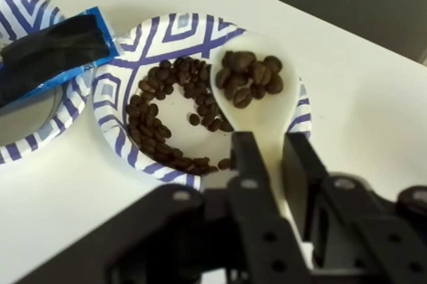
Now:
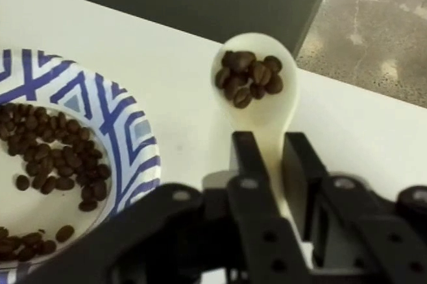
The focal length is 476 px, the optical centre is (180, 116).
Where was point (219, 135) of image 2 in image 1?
[355, 113]
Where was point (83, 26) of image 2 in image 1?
[245, 7]
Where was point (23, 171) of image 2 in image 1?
[194, 111]
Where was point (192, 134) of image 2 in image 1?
[332, 108]
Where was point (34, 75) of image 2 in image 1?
[212, 37]
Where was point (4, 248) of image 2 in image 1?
[182, 163]
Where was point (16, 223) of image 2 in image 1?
[188, 148]
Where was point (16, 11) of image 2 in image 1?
out of view
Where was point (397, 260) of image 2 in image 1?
on the gripper
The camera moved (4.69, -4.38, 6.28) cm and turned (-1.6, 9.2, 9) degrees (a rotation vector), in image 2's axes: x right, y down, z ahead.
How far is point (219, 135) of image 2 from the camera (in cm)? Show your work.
Same point in image 1: (355, 113)
Lens distortion: small
With the camera's turn undone = (355, 113) rotated by (1.6, -9.2, -9) degrees = (269, 80)
Shift in y = 80 - 135 = -55 px
Pixels from centre = 80 - 116 = -36 px
Depth = (focal length * move down - pixels from centre * move ahead) / shift = (476 * (-4.38) - (-36) * 6.28) / (-55) = (-2084.88 - (-226.08)) / (-55) = -1858.8 / (-55) = 33.8 cm
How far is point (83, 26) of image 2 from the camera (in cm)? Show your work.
Same point in image 1: (245, 7)
Lens distortion: small
With the camera's turn undone = (245, 7) rotated by (1.6, -9.2, -9) degrees = (150, -9)
Shift in x = 150 - 83 = 67 px
Pixels from centre = 150 - 180 = -30 px
Depth = (focal length * move right - pixels from centre * move ahead) / shift = (476 * 4.69 - (-30) * 6.28) / 67 = (2232.44 - (-188.4)) / 67 = 2420.84 / 67 = 36.1 cm
